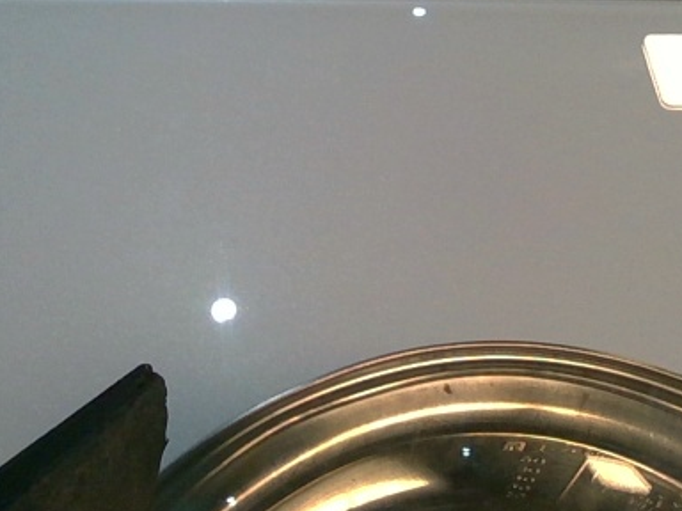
What's the camera's distance to pixel (32, 330)? Reply in plain English.
The estimated depth of pixel (32, 330) from the camera is 38.2cm.

Is pixel (652, 458) farther from the camera than pixel (327, 270), or is it the other way around? Reply in plain English.
Measured from the camera, the farther of pixel (652, 458) and pixel (327, 270) is pixel (327, 270).

Measure how much further back pixel (400, 194) is relative to pixel (187, 481). Reply in plain English.
From the viewpoint, pixel (400, 194) is farther than pixel (187, 481) by approximately 24.2cm.

For the log: distance between pixel (526, 160) and pixel (652, 458)? Reply in plain English.
The Euclidean distance from pixel (526, 160) to pixel (652, 458) measures 26.7cm.

What's the z-distance of pixel (100, 311) from the camera? Reply in plain English.
From the look of it, pixel (100, 311) is 38.7cm from the camera.

quick q: pixel (526, 160) under 100cm from the cam? Answer yes or no.
Yes

